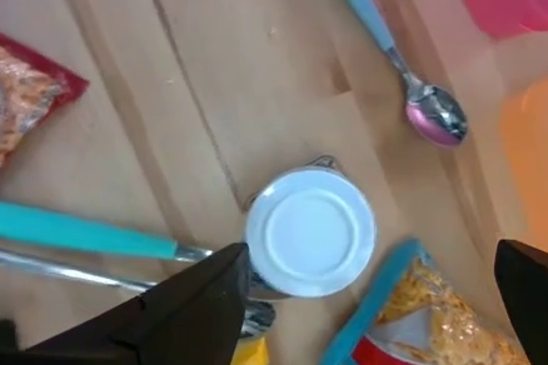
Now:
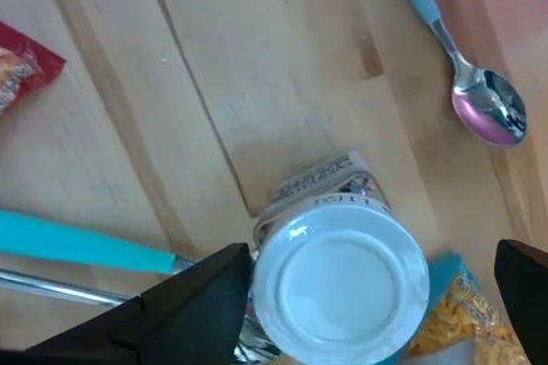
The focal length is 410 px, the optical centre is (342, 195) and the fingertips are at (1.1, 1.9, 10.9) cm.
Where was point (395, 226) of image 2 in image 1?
[355, 192]
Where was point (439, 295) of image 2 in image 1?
[401, 272]
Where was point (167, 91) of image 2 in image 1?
[172, 107]
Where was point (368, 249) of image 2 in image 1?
[332, 203]
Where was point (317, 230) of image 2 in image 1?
[293, 189]
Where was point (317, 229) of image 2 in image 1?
[293, 188]
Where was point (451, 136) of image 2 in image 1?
[407, 140]
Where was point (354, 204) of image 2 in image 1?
[324, 171]
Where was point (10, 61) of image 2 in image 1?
[46, 82]
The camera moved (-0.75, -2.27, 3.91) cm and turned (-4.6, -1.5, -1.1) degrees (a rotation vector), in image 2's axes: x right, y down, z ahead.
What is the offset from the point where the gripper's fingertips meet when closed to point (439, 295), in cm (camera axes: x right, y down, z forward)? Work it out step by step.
In image 1: (401, 272)
Lens distortion: small
Corrected for the turn = (401, 272) rotated by (4.6, 1.5, 1.1) degrees = (410, 240)
Shift in y = 240 - 295 = -55 px
Pixels from centre = 240 - 195 = 45 px
Depth = (focal length × move down - pixels from centre × move ahead) / shift = (410 × (-2.27) - 45 × 3.91) / (-55) = (-930.7 - 175.95) / (-55) = -1106.65 / (-55) = 20.1 cm
Right of the camera = (x - centre x) × depth / focal length = (439 - 342) × 20.1 / 410 = 4.8 cm
Down from the camera = (y - centre y) × depth / focal length = (295 - 195) × 20.1 / 410 = 4.9 cm
Offset = (right, down, depth) - fingertips = (4.8, 4.9, 20.1) - (1.1, 1.9, 10.9) = (3.7, 3.0, 9.2) cm
Is that point where the fingertips would close? no
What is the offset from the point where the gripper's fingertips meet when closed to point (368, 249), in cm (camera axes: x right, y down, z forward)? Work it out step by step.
In image 1: (332, 203)
Lens distortion: small
Corrected for the turn = (332, 203) rotated by (4.6, 1.5, 1.1) degrees = (343, 170)
Shift in y = 170 - 249 = -79 px
Pixels from centre = 170 - 195 = -25 px
Depth = (focal length × move down - pixels from centre × move ahead) / shift = (410 × (-2.27) - (-25) × 3.91) / (-79) = (-930.7 - (-97.75)) / (-79) = -832.95 / (-79) = 10.5 cm
Right of the camera = (x - centre x) × depth / focal length = (368 - 342) × 10.5 / 410 = 0.7 cm
Down from the camera = (y - centre y) × depth / focal length = (249 - 195) × 10.5 / 410 = 1.4 cm
Offset = (right, down, depth) - fingertips = (0.7, 1.4, 10.5) - (1.1, 1.9, 10.9) = (-0.4, -0.5, -0.4) cm
Is that point where the fingertips would close? yes
